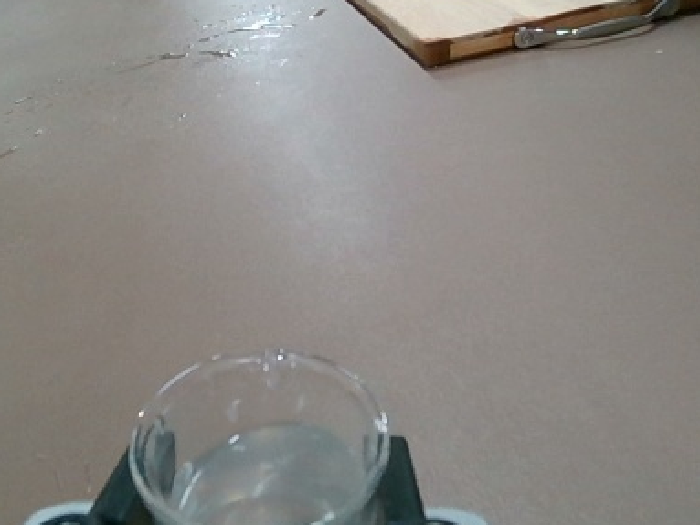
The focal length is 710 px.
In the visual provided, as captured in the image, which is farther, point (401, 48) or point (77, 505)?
point (401, 48)

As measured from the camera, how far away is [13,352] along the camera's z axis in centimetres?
26.9

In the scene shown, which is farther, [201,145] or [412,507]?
[201,145]

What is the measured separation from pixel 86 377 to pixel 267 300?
0.234ft

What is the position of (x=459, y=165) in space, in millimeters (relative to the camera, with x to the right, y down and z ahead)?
(53, -47, 344)

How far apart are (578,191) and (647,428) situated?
13.4 centimetres

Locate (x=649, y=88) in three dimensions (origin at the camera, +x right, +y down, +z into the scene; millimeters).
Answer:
(164, -95, 388)

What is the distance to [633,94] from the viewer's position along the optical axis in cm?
38.5

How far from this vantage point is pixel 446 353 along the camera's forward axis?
0.776ft

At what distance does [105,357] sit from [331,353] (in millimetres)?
85

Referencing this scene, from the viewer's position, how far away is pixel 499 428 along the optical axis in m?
0.207

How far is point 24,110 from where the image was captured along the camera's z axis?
20.26 inches

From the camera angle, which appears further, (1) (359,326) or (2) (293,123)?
(2) (293,123)

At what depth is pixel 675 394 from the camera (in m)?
0.209

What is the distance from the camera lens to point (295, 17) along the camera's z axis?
2.040 feet

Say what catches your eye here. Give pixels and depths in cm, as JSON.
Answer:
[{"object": "cup", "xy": [264, 498], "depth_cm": 15.9}]

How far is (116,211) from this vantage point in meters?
0.357

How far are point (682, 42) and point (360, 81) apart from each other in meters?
0.201
